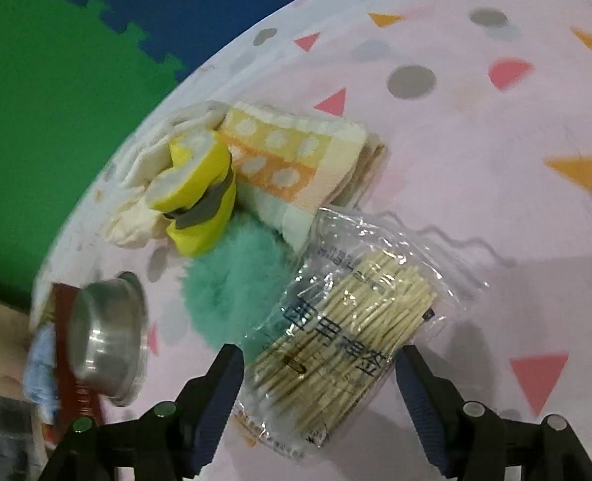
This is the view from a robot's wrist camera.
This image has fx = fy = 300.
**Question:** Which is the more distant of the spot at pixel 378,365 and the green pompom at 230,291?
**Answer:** the green pompom at 230,291

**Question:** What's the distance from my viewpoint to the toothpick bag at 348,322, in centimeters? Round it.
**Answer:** 12 centimeters

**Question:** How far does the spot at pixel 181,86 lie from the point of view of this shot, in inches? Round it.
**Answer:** 13 inches

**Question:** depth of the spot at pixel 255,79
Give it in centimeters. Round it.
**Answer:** 25 centimeters

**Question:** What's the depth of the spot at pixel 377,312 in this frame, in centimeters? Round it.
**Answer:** 12 centimeters

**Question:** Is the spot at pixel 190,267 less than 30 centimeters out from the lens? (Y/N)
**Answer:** Y

